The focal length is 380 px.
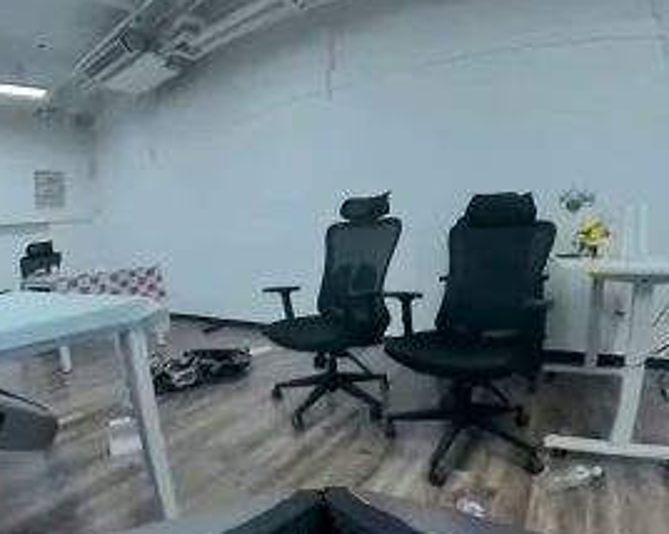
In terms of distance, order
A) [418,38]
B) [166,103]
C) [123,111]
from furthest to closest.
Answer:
1. [123,111]
2. [166,103]
3. [418,38]

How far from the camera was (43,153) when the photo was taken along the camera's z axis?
4519mm

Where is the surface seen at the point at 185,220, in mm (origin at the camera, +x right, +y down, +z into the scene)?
(-1673, -542, 4102)

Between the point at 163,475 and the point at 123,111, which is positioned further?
the point at 123,111

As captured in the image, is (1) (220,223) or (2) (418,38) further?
(1) (220,223)

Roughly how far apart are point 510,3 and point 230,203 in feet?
9.70

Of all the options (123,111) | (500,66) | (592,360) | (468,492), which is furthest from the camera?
(123,111)

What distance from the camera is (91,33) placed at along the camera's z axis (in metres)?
3.44

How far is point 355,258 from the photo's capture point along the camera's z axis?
83.53 inches

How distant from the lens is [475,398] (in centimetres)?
183.8

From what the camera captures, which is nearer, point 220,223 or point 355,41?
point 355,41

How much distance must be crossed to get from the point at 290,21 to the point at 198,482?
368.8 cm

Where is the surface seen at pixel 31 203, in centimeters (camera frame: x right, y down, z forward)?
(-419.9, -97.8, 440.3)

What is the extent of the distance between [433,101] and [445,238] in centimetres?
101.5

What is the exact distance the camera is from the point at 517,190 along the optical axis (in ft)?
7.87

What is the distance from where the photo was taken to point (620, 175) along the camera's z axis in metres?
2.06

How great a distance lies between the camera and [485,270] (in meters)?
1.71

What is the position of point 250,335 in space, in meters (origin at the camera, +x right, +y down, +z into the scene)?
(-0.794, 0.645, 3.472)

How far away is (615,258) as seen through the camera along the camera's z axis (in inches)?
54.35

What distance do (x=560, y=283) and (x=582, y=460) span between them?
1.33 meters

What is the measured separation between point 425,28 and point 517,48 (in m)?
0.71

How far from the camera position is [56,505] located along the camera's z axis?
105.4 centimetres

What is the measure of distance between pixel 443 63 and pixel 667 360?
254.7 cm
